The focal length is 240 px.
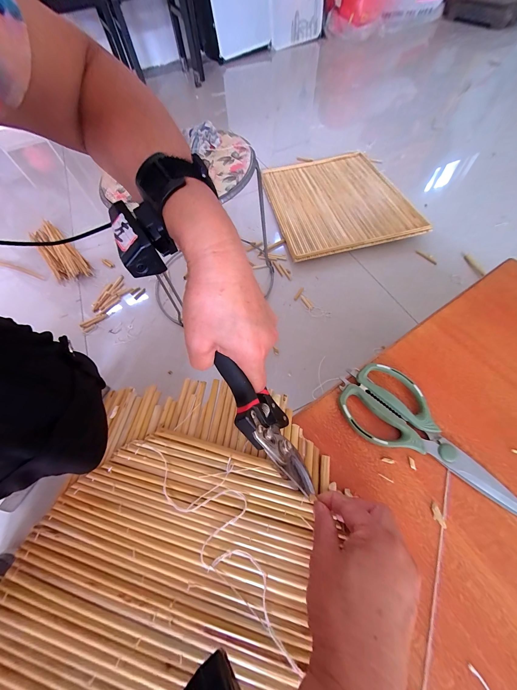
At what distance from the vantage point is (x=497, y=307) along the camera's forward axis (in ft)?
1.120

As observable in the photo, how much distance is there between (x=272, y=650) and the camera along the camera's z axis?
0.627 ft

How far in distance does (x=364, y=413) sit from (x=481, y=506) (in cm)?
13.3

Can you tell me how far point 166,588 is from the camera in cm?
21.5

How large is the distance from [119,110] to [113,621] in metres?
0.429

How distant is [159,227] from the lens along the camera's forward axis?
7.83 inches

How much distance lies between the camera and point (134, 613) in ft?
0.685

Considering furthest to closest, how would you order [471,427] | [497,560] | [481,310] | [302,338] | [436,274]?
[436,274]
[302,338]
[481,310]
[471,427]
[497,560]

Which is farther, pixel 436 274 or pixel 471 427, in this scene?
pixel 436 274

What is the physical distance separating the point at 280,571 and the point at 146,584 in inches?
4.84

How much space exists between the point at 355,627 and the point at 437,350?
304 mm

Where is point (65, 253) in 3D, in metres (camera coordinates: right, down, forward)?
(-0.636, -0.302, 0.788)

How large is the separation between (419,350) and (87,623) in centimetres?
44.9

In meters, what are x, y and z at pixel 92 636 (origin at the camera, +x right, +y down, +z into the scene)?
(-0.142, 0.249, 0.204)

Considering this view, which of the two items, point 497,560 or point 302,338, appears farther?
point 302,338

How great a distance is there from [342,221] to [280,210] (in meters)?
0.221

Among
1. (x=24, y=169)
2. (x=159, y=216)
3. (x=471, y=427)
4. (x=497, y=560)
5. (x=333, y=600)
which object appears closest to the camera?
(x=333, y=600)

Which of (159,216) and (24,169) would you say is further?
(24,169)

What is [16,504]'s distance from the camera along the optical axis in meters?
0.464

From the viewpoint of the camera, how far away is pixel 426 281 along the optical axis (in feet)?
2.357

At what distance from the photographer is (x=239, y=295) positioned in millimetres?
178

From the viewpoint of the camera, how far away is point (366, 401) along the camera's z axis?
281 mm

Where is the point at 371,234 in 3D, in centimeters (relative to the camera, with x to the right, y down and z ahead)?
(34.4, -33.8, 72.8)
